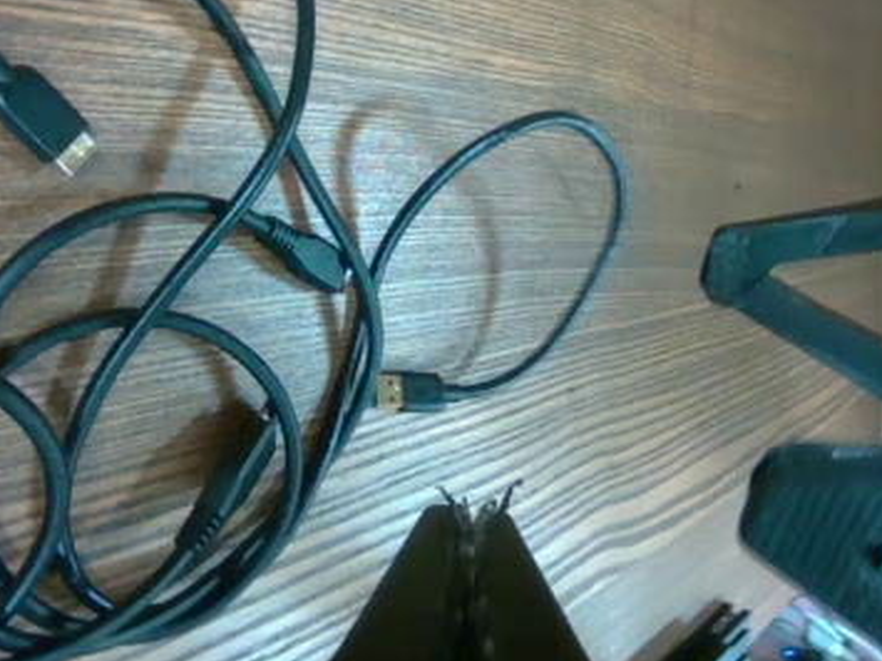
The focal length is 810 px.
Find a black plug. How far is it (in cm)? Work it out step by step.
Pixel: (31, 105)
Edges: (5, 81), (84, 160)
Size in pixels = √((84 − 5)² + (160 − 81)²) = 112 px
Real size ≈ 2.8 cm
Depth = focal length × real size / size in pixels = 810 × 2.8 / 112 = 20.2 cm
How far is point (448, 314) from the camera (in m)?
0.332
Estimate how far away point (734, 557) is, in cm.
58.2
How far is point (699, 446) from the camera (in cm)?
52.1
